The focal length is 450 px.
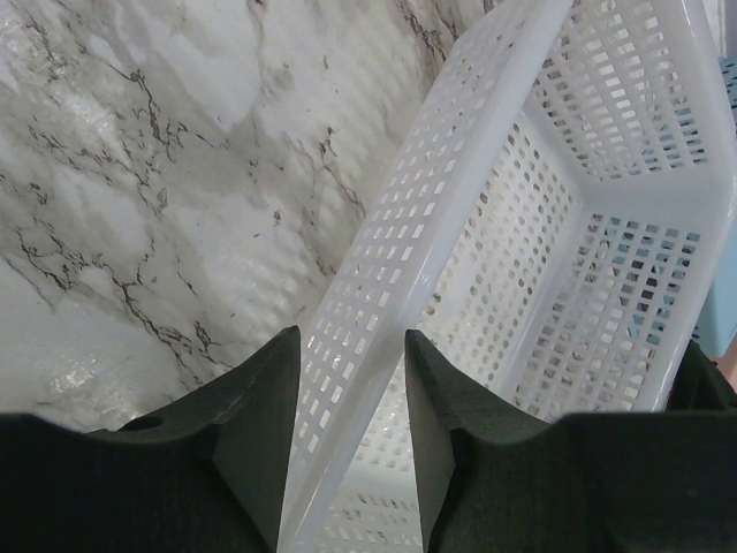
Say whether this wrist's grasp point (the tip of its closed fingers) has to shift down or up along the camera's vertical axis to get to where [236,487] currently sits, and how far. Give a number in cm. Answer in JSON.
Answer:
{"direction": "down", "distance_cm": 1.7}

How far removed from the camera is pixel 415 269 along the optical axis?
16.7cm

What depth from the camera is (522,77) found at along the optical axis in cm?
17.7

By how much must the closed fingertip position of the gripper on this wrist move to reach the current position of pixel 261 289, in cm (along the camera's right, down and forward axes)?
(-5.0, -1.5, 8.3)

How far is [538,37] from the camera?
0.178m

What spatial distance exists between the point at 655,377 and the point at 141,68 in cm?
33.9

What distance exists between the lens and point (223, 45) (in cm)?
19.8

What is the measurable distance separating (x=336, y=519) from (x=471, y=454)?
0.238m

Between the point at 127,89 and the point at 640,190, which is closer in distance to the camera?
the point at 127,89

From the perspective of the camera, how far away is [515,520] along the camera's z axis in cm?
4.4

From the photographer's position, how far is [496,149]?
6.87 inches

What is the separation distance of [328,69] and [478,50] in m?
0.080

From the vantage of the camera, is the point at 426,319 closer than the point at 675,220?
Yes

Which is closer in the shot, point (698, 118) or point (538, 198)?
point (698, 118)

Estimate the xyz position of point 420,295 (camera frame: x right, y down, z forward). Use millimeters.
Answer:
(18, 5, 166)

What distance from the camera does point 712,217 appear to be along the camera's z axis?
310 mm

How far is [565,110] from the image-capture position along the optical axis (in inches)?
12.34

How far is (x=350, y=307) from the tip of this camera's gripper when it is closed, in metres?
0.073

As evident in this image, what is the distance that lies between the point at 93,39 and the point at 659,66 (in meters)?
0.286

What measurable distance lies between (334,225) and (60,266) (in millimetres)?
129

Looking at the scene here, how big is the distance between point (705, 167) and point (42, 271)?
0.385 metres

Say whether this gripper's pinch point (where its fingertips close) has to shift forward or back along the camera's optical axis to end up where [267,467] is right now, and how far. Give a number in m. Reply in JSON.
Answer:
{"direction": "back", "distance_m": 0.050}

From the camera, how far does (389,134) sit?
0.261 meters

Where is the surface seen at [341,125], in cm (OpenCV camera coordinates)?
(-1.7, -8.4, 24.1)

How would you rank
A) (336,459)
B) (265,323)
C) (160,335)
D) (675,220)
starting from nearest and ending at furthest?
(336,459)
(160,335)
(265,323)
(675,220)

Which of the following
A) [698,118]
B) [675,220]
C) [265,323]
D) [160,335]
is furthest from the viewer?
[675,220]

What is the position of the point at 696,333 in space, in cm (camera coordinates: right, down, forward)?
(35.2, 5.6, 48.5)
